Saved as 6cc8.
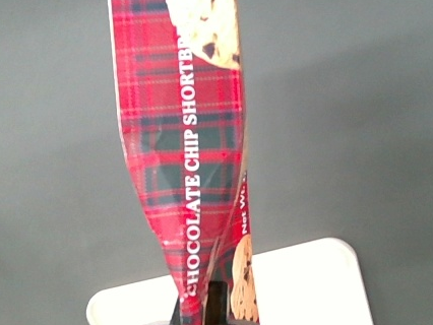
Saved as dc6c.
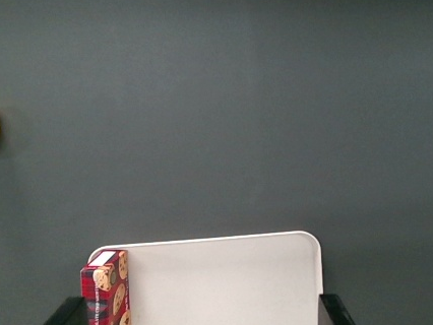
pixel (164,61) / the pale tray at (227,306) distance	40.6 cm
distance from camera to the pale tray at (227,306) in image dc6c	64.1 cm
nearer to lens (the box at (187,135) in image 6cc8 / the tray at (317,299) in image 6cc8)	the box
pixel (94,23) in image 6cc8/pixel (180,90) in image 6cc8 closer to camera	pixel (180,90) in image 6cc8
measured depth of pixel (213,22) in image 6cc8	12.3 cm
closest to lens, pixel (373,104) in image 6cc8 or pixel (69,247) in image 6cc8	pixel (373,104) in image 6cc8
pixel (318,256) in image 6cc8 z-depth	49.1 cm
